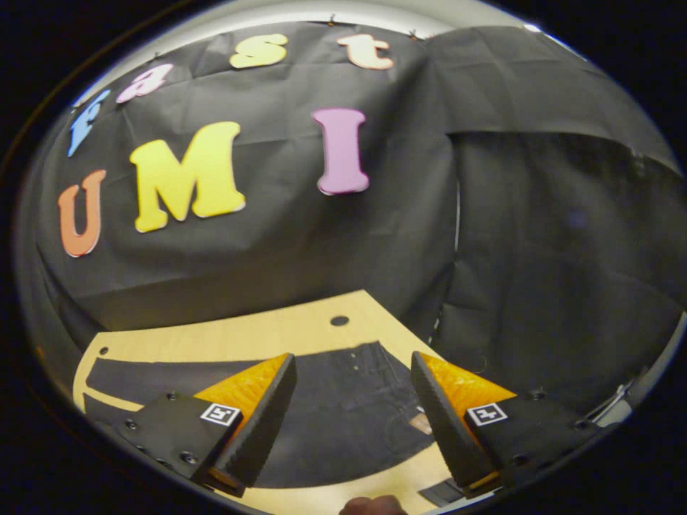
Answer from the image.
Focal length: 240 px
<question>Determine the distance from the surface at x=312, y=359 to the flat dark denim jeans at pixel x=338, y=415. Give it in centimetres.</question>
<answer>17.6 centimetres</answer>
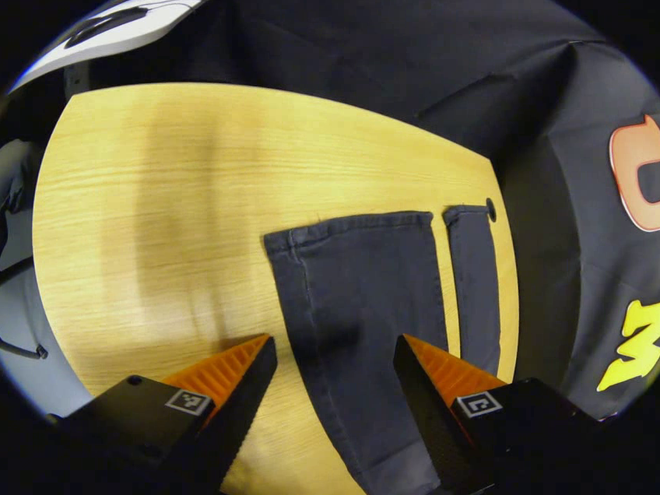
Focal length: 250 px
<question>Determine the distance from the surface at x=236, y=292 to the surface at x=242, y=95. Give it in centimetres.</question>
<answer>17.2 centimetres</answer>
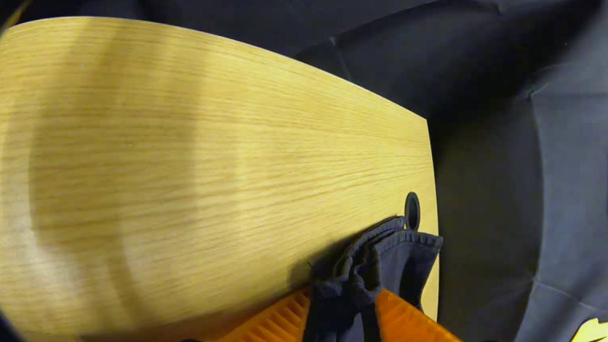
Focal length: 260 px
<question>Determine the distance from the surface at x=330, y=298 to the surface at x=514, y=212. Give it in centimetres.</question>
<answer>32.9 centimetres</answer>
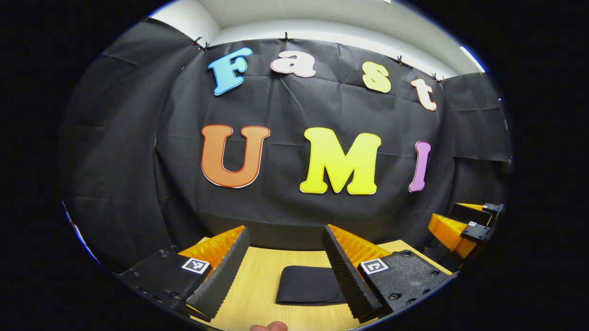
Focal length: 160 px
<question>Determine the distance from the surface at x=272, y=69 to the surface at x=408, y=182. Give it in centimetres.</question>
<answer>86.3 centimetres</answer>
